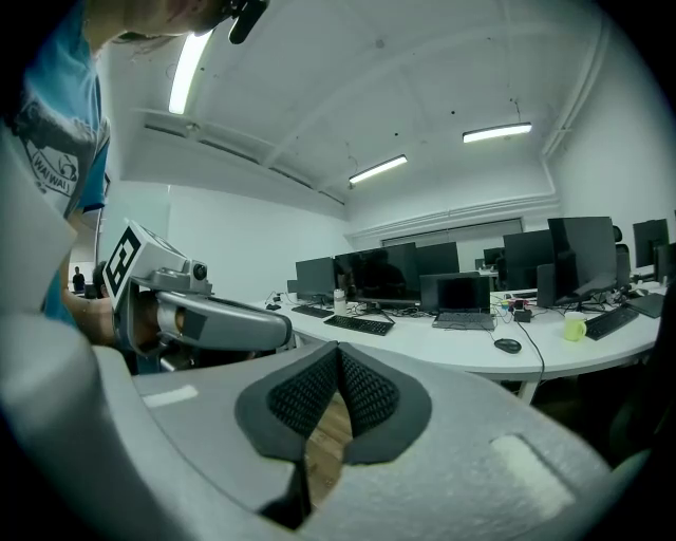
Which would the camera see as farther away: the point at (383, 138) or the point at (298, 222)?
The point at (298, 222)
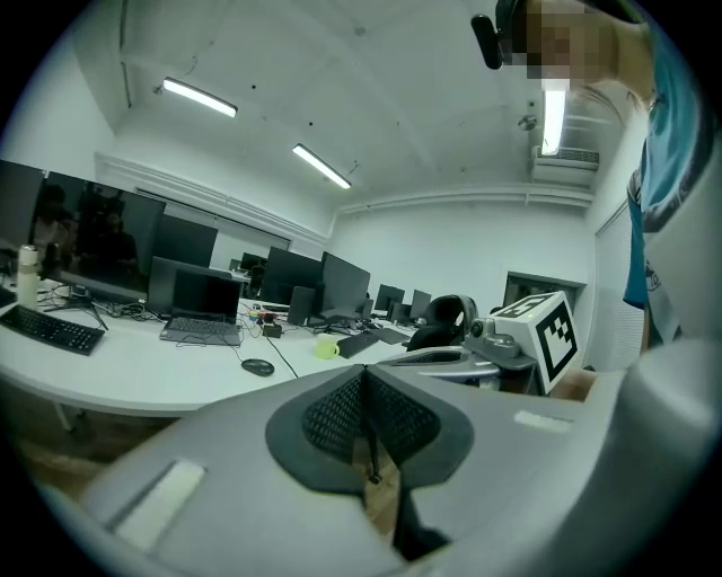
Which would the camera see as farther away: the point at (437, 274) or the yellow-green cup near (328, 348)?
The point at (437, 274)
